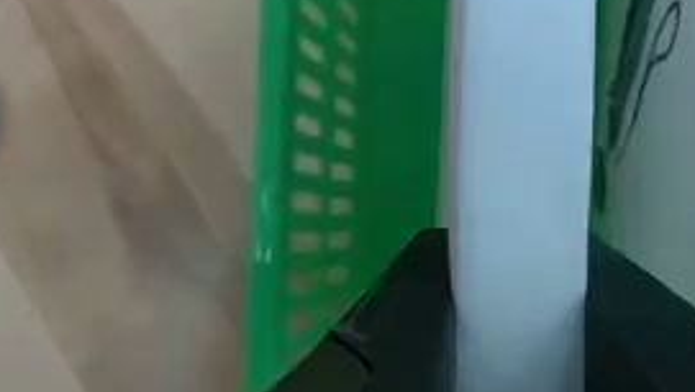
> Of the two, the spot at pixel (480, 88) and the spot at pixel (85, 60), which one is farther back?
The spot at pixel (85, 60)
> Let me know the depth of the spot at pixel (516, 347). (Unit: centimeters)
8.5 cm
> How far off is the spot at pixel (121, 62) from whoever took this picture (centimeters)?
20.0 cm
> Need depth of the spot at pixel (324, 75) from the camera. (Unit: centimeters)
16.2 cm
> Distance of the spot at pixel (80, 321) from the lens (centimeters)?
19.8 cm
> I'm checking: the spot at pixel (162, 224) further than 38 cm from the camera? Write 1 for yes and 0 for no.
0
> I'd like to know the distance between the spot at pixel (516, 347) and the spot at pixel (162, 224). (Unit: centimeters)
12.7 cm
> how far the spot at pixel (480, 88) from the spot at pixel (121, 62)
(Unit: centimeters)
13.2 cm
